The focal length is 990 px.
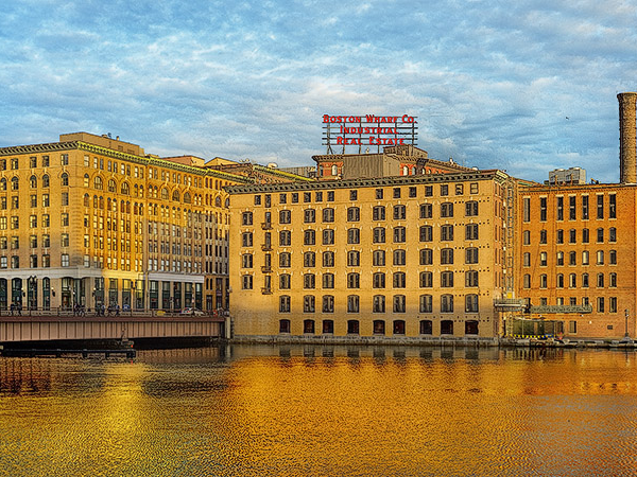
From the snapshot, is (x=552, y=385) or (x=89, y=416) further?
(x=552, y=385)

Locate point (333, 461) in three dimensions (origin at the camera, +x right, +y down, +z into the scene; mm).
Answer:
(599, 8698, 38504)

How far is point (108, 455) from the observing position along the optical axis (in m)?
39.6

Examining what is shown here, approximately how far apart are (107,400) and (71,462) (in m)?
21.2

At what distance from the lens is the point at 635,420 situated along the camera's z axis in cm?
5057

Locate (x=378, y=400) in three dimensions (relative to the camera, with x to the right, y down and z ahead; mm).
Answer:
(3664, 9893, 60462)

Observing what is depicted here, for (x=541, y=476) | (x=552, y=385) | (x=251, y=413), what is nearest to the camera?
(x=541, y=476)

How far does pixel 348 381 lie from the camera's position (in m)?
75.1

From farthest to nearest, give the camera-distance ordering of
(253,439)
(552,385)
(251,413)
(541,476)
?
(552,385) > (251,413) > (253,439) > (541,476)

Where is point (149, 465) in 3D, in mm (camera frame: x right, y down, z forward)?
(-6381, 8583, 37241)

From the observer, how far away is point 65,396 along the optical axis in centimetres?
6065

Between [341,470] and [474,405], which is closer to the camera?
[341,470]

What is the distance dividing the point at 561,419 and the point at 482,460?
13405 mm

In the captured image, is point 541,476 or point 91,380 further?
point 91,380

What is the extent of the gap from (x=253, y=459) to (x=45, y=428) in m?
12.7

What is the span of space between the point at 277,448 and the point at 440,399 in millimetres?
21607

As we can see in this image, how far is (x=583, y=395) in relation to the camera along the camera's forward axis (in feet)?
206

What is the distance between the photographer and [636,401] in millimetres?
59969

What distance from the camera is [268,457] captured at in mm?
39300

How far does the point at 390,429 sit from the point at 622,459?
1170 centimetres

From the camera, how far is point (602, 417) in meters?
51.7

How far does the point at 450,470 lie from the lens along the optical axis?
36782 millimetres

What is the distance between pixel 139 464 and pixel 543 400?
30.6m
